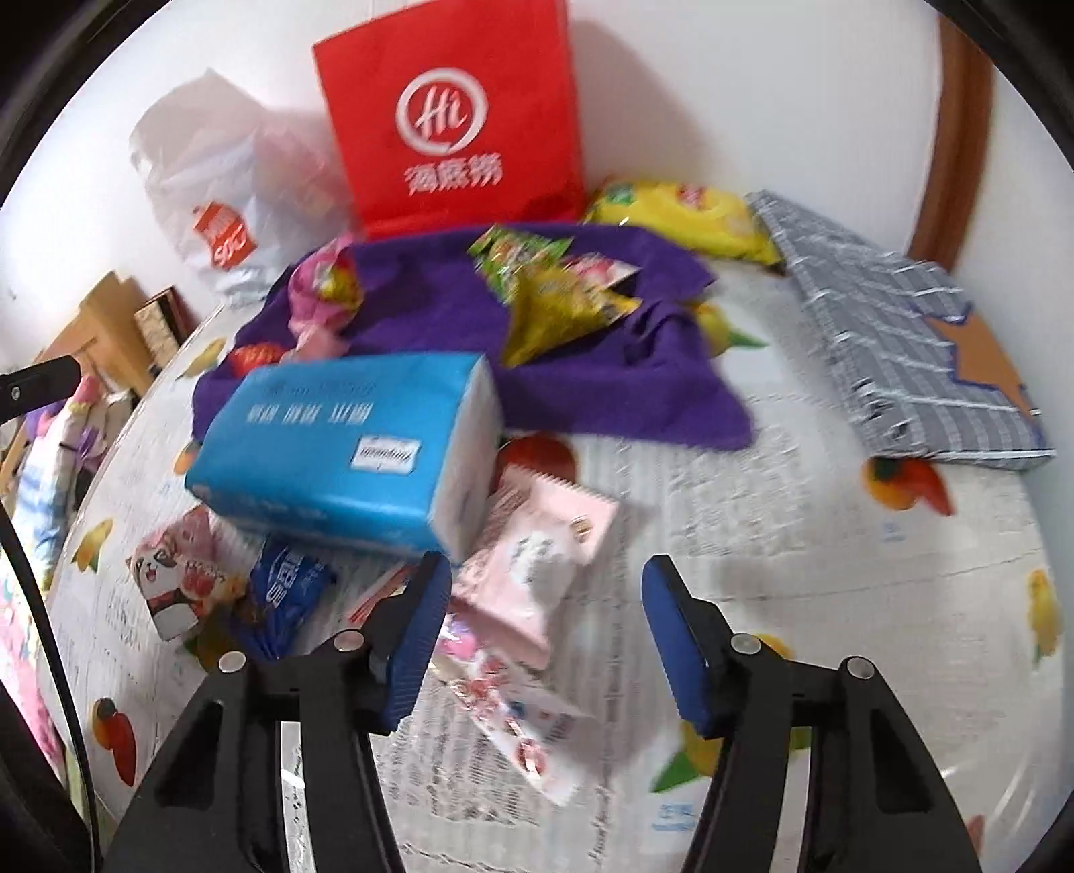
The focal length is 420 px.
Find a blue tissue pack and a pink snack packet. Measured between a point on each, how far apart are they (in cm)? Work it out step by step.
Blue tissue pack: pixel (374, 452), depth ≈ 14.7 cm
Pink snack packet: pixel (546, 528), depth ≈ 16.3 cm
Gap across the image ≈ 7.1 cm
Depth gap = 16.3 - 14.7 = 1.6 cm
Total distance = sqrt(gap across the image^2 + depth gap^2) = sqrt(7.1^2 + 1.6^2) = 7.3 cm
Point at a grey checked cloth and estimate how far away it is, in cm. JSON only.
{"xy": [870, 298], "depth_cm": 26.2}
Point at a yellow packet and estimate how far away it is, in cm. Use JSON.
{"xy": [554, 307], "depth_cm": 22.3}
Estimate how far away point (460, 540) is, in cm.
16.0
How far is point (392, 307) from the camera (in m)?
0.32
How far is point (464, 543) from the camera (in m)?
0.17
